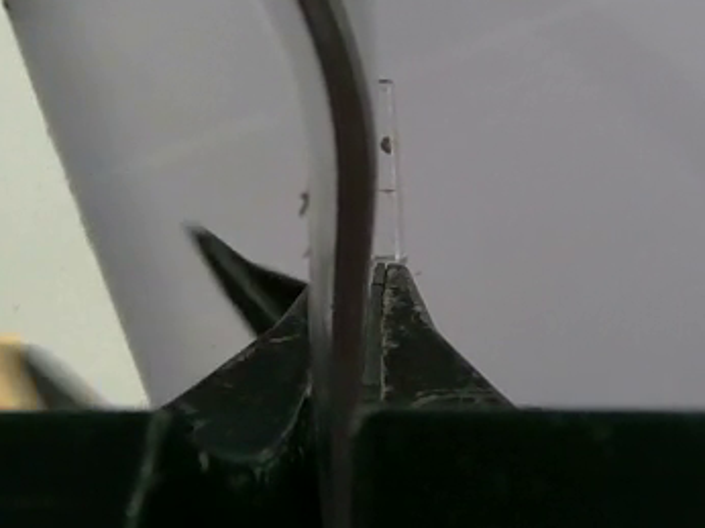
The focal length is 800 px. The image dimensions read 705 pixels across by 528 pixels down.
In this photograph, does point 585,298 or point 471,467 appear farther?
point 585,298

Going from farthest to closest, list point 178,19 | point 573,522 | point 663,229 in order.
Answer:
1. point 178,19
2. point 663,229
3. point 573,522

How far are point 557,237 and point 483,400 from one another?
647mm

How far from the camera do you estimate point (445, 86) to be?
0.708m

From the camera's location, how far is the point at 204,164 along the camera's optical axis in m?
0.777

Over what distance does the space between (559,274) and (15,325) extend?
454 millimetres

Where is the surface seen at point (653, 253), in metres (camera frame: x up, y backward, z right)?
(0.009, -0.691, 0.264)

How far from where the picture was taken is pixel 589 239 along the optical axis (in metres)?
0.701

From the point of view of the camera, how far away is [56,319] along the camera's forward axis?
0.683 metres

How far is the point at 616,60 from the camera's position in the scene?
2.184 feet

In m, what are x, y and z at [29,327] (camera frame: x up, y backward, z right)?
(-0.048, -0.649, -0.253)

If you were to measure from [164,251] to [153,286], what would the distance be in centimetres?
3.7

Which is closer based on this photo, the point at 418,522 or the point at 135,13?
the point at 418,522

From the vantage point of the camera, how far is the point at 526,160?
0.703 m

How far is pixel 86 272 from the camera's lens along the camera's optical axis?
741 mm

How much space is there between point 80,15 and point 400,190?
358 mm

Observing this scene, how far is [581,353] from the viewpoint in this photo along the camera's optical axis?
0.724m

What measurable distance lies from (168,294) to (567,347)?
15.37 inches

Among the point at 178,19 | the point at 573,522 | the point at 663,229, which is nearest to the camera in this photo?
the point at 573,522

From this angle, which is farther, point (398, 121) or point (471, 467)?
point (398, 121)

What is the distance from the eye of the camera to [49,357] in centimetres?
66.4

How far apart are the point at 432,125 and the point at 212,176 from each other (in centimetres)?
22.0

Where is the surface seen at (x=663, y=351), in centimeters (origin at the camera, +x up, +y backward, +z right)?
(-7.8, -70.7, 27.7)
